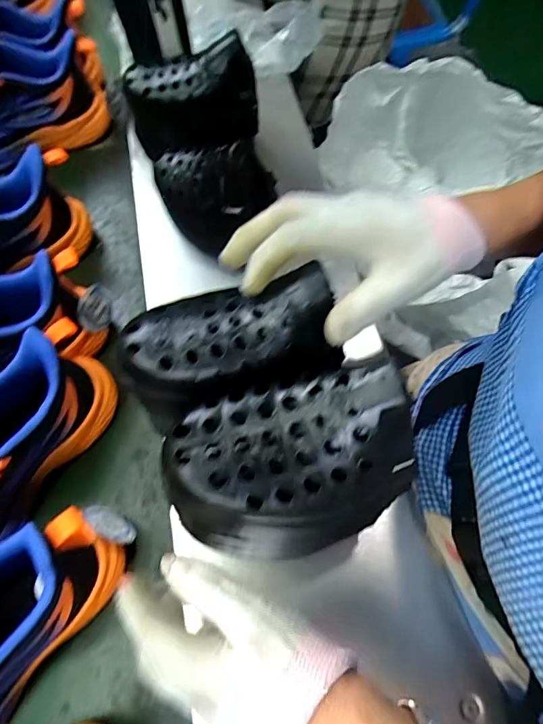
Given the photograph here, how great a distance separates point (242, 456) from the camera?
24.2cm

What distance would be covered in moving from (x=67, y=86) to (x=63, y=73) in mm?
14

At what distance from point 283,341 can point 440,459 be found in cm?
18.7

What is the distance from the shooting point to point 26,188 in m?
0.458

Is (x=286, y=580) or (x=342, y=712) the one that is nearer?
(x=342, y=712)

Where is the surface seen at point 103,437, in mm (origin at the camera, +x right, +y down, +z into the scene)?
(-177, 80, 458)

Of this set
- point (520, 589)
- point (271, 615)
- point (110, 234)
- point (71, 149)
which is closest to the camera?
point (271, 615)

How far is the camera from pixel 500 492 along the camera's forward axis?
0.261 meters

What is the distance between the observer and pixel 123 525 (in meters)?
0.379

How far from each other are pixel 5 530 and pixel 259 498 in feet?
0.934

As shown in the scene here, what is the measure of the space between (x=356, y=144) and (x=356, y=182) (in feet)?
0.232

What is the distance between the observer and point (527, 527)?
0.247 meters

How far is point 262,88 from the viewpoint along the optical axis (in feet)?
2.056

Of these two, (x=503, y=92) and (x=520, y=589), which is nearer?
(x=520, y=589)

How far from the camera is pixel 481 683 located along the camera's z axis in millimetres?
332

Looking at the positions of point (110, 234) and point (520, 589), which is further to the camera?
point (110, 234)

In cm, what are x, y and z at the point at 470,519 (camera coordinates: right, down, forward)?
(15.5, 12.3, 33.8)

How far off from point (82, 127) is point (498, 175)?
787mm

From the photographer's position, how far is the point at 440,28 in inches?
36.67

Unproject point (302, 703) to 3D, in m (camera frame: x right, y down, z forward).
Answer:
(0.015, 0.160, 0.203)

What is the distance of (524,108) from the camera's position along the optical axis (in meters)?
0.780

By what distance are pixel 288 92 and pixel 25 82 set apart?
35.7cm

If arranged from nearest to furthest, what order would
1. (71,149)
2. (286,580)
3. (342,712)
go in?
(342,712)
(286,580)
(71,149)
